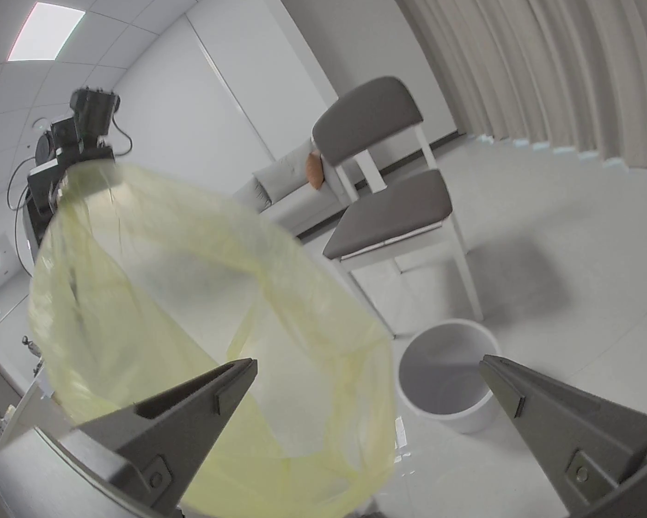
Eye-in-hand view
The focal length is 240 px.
deeper of the surface at column 261, row 63 and the surface at column 209, row 114: The surface at column 209, row 114.
viewer distance to the surface at column 525, row 353: 1.6 ft.
the surface at column 448, row 124 distance from lens: 7.3 ft.
the surface at column 468, row 153 z distance from camera: 5.9 ft.
the surface at column 523, row 195 / the surface at column 448, row 124 distance: 5.8 ft.
point-to-point distance the surface at column 509, row 62–the surface at column 209, row 114: 9.8 ft.
the surface at column 523, row 195 distance from viewpoint: 3.1 ft.
real distance the surface at column 261, row 63 to the surface at column 468, row 153: 7.7 ft.
